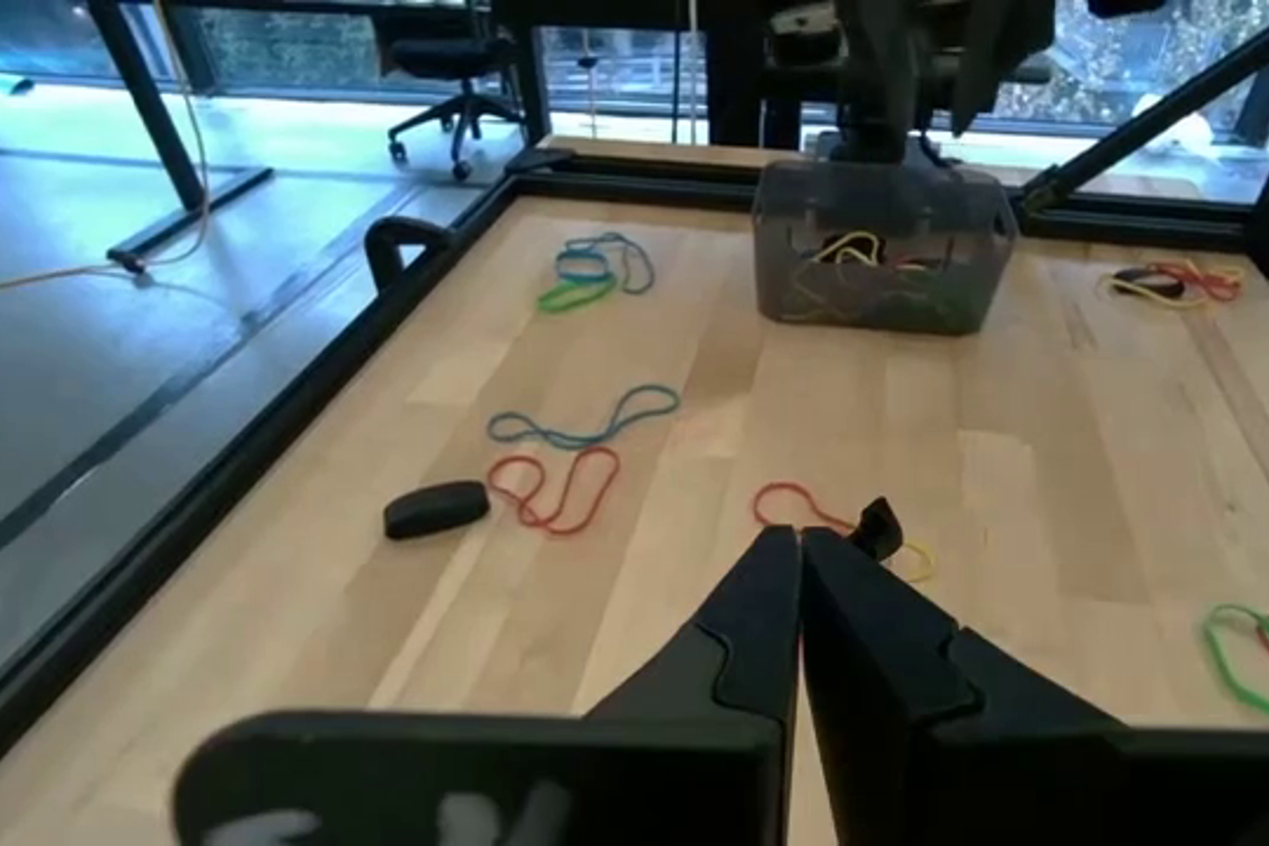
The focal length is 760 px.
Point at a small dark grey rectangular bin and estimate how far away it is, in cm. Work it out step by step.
Location: (903, 278)
Opposite edges: (754, 243), (1010, 253)
Size in pixels = √((1010 − 754)² + (253 − 243)²) = 256 px
Actual size ≈ 18.4 cm
Distance = focal length × actual size / size in pixels = 760 × 18.4 / 256 = 54.6 cm
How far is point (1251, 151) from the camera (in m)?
2.97
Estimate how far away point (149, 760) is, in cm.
33.2
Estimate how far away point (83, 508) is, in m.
1.66
